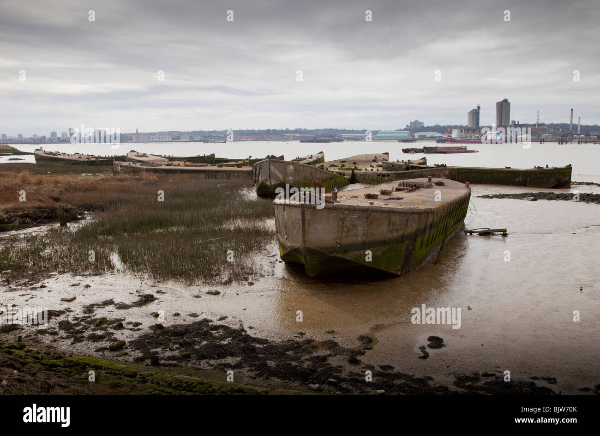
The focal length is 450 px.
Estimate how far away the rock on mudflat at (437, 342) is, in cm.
825.8
